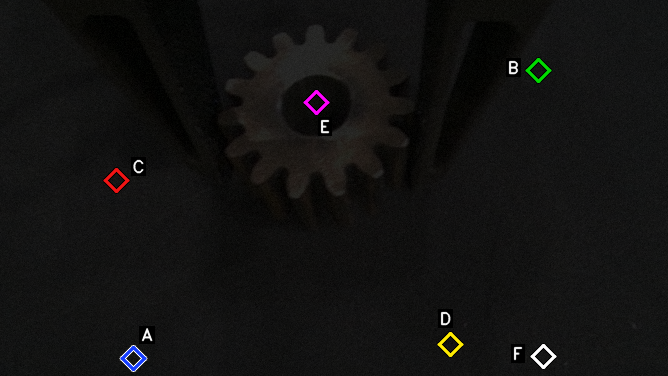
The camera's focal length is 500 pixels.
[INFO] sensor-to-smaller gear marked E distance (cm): 11.9
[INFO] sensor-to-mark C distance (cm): 13.5
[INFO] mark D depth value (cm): 11.2
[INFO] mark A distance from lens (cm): 11.9
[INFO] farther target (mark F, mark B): mark B
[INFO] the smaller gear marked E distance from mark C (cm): 5.8
